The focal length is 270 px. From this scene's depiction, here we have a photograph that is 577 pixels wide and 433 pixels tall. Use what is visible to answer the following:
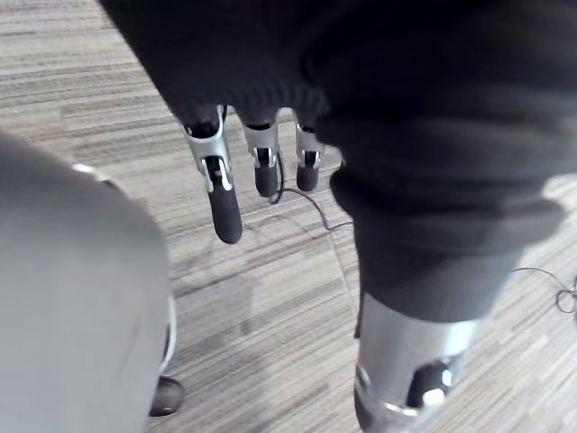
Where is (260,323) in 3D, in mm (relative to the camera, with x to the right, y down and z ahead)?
(-82, 221, 631)

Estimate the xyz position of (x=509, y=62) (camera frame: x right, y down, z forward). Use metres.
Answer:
(0.035, -0.027, 0.046)

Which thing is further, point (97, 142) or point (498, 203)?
point (97, 142)

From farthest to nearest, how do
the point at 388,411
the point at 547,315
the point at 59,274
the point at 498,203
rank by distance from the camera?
1. the point at 547,315
2. the point at 59,274
3. the point at 388,411
4. the point at 498,203

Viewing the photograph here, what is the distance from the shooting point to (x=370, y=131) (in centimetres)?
6.1

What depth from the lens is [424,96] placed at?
0.171ft

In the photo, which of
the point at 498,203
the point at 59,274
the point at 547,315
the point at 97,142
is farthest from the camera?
the point at 547,315

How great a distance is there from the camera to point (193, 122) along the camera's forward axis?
0.106 m

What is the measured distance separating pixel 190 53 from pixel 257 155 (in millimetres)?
89

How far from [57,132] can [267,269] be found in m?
0.498

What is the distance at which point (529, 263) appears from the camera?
3.274ft

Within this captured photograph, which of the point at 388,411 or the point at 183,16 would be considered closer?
the point at 183,16

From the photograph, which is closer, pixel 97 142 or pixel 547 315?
pixel 97 142

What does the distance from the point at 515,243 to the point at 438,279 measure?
1.8 centimetres

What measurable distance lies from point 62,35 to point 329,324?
2.788 ft

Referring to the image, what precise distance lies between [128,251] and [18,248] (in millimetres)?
43

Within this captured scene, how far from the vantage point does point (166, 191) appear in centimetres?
59.0

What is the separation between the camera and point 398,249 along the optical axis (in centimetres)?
7.0

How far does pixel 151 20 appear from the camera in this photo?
0.218 ft

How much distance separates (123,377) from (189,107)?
0.139m

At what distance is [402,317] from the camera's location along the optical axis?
77 mm

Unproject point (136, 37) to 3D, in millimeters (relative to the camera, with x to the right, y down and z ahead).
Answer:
(-41, -49, 70)

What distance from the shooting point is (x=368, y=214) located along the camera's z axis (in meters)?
0.072
